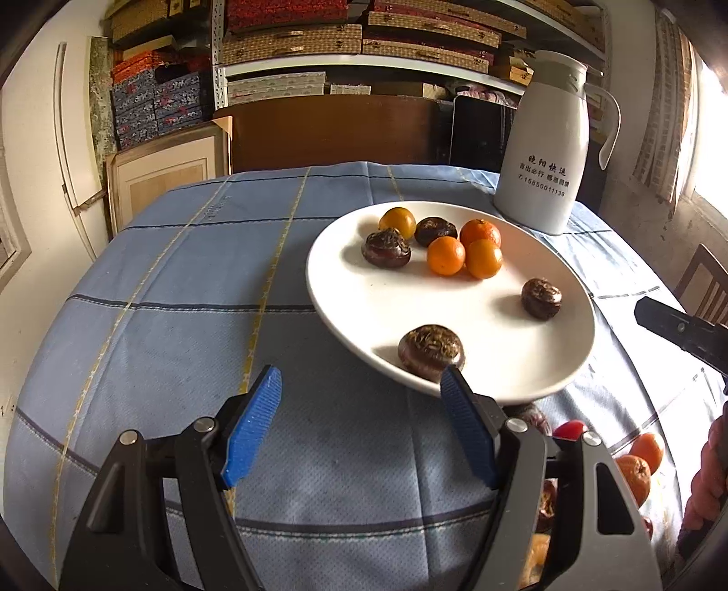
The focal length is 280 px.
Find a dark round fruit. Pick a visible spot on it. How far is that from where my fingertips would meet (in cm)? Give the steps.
Where the fingertips would meet: pixel (359, 372), depth ≈ 13.1 cm
Dark round fruit: pixel (385, 249), depth ≈ 24.3 cm
Forward = object depth − fingertip depth = 24.3 − 13.1 = 11.2 cm
Right of the fingertips ≈ 2.3 cm
Down from the fingertips ≈ -7.9 cm
Distance = √(forward² + right² + down²) = √(11.2² + 2.3² + (-7.9)²) = 13.9 cm
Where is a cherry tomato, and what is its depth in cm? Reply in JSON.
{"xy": [572, 429], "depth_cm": 11.9}
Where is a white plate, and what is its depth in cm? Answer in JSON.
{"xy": [519, 358], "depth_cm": 18.4}
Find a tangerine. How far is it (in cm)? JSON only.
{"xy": [446, 253], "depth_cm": 23.3}
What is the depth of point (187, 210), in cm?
37.3
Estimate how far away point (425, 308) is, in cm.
22.2
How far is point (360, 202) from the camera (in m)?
0.390
